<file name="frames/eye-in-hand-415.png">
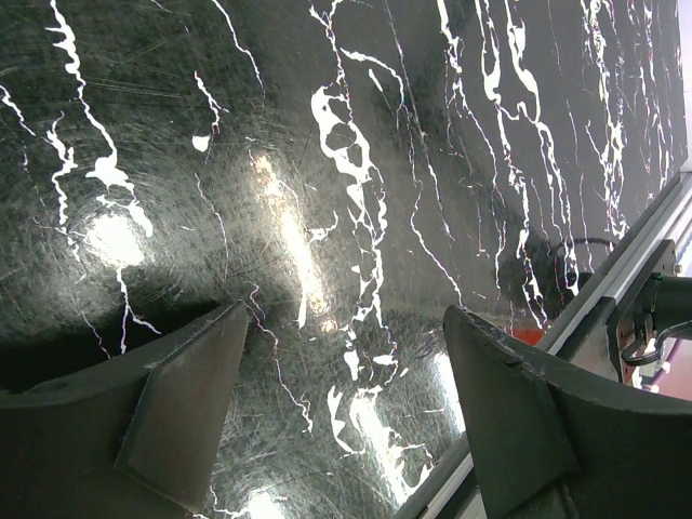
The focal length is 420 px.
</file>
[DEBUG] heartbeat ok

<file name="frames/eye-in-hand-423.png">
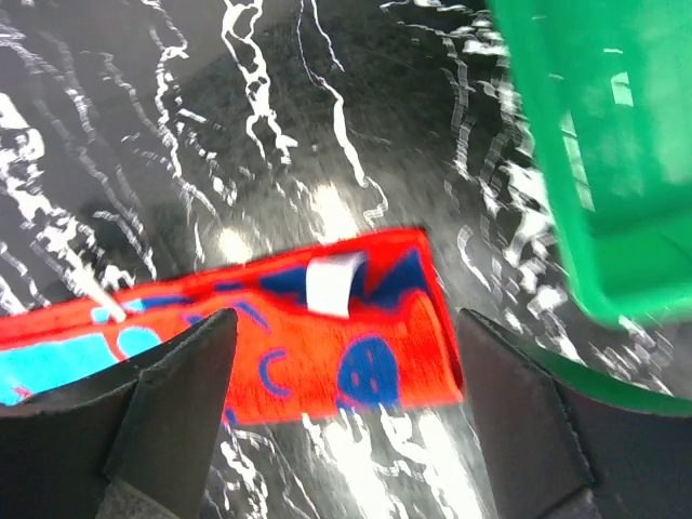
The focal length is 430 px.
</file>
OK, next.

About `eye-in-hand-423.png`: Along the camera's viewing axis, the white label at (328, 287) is 25.0 cm out.
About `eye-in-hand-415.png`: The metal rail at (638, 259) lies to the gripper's right.
